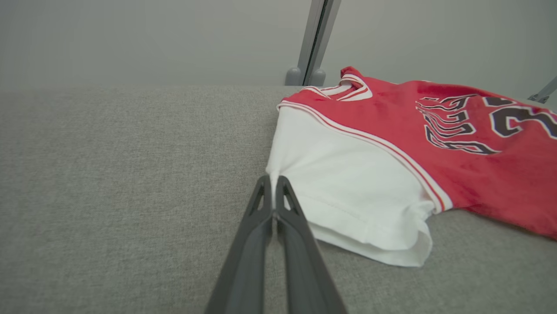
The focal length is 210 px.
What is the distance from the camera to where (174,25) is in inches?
17.35

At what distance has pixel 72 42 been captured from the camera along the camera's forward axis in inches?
16.61

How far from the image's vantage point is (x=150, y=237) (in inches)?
4.88

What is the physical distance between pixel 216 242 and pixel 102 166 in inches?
4.12

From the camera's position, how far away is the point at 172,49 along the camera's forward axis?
477mm

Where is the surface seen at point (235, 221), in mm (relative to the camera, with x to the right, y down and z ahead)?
(-27, 34, 137)

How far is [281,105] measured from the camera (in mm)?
191

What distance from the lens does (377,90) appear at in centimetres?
27.7

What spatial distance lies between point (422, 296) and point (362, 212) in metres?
0.058

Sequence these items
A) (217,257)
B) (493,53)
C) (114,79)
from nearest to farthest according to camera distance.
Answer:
(217,257) < (114,79) < (493,53)

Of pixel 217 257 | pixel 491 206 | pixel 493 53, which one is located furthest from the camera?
pixel 493 53

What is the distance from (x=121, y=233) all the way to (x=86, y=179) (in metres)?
0.055

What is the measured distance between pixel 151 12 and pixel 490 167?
587 millimetres

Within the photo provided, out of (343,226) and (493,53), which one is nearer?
(343,226)

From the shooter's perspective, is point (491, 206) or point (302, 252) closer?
point (302, 252)

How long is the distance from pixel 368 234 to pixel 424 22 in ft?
2.152

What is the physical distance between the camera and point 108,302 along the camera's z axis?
10.2 cm

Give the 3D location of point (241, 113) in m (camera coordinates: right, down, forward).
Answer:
(-0.037, -0.056, 0.218)

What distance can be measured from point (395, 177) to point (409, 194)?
0.016 meters

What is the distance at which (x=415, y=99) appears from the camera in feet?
0.864

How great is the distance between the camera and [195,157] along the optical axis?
16.9 cm

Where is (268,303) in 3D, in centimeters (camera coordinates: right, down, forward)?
(-0.5, 7.1, 11.1)
